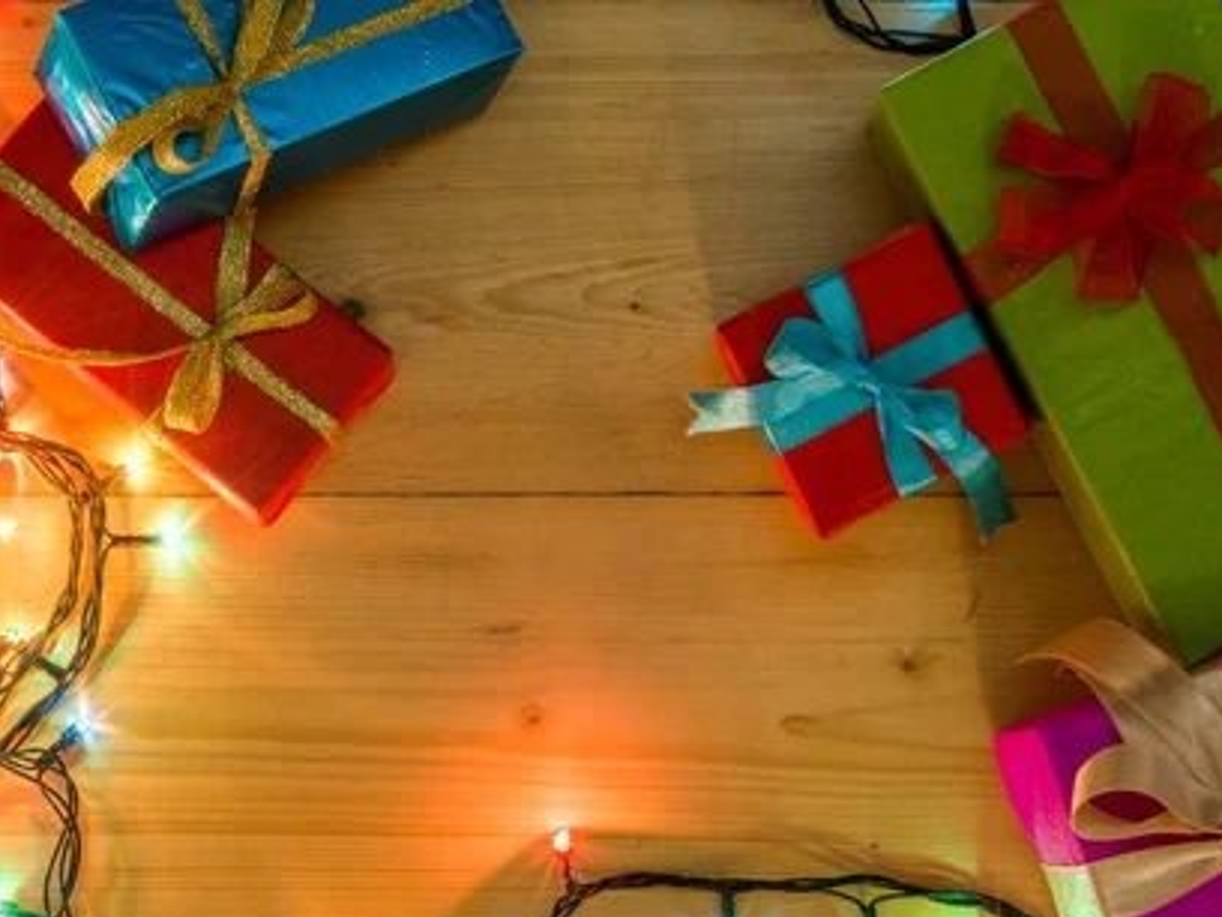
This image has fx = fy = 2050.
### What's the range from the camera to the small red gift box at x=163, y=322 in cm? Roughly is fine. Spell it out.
Seventy-three centimetres.

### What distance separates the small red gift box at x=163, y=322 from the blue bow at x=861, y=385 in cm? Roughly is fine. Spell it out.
Twenty-five centimetres.

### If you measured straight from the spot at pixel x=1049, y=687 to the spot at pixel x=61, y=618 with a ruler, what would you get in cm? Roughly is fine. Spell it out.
Thirty-seven centimetres.

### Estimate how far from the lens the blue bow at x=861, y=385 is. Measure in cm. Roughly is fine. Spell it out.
Seventy-two centimetres.

